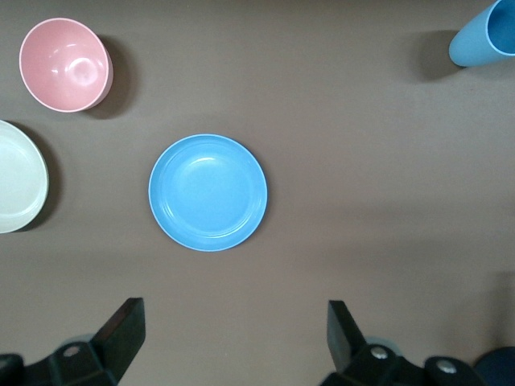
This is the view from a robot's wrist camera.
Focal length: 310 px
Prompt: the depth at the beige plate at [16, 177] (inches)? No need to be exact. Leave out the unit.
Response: 21

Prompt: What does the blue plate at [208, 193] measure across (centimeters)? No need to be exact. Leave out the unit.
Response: 20

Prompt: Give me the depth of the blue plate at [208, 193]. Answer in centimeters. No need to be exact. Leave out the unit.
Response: 54

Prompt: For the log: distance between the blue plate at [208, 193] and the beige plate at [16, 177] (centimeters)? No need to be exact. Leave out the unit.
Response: 33

